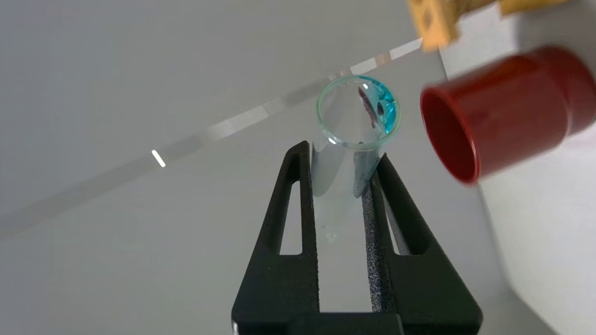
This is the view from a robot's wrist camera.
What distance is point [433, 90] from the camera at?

23.8 cm.

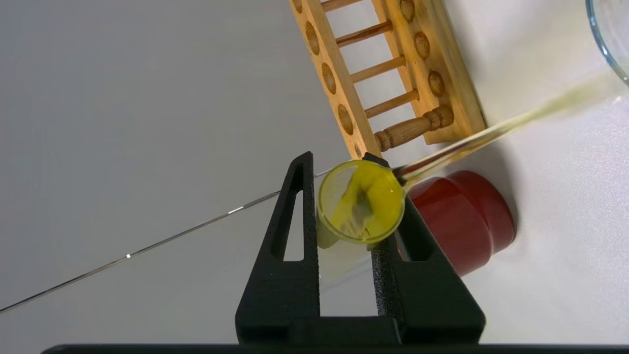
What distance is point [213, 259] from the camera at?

41.1 cm.

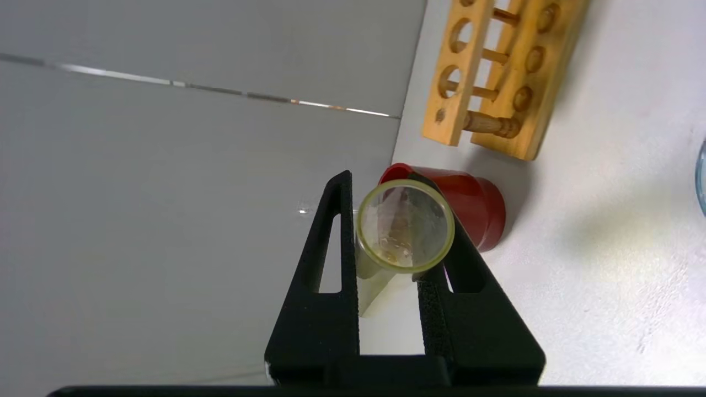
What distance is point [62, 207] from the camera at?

37.0 cm.

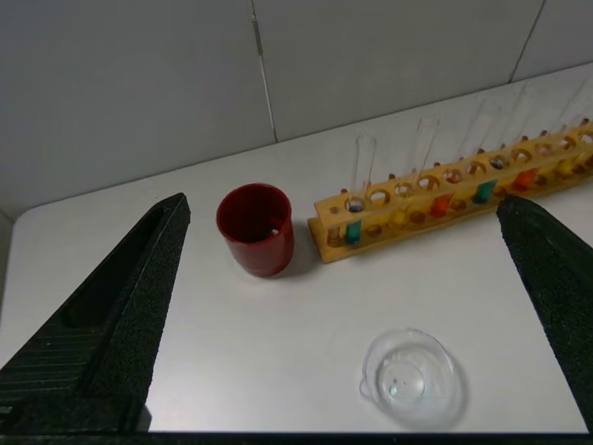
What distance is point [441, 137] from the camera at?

60.1 cm.

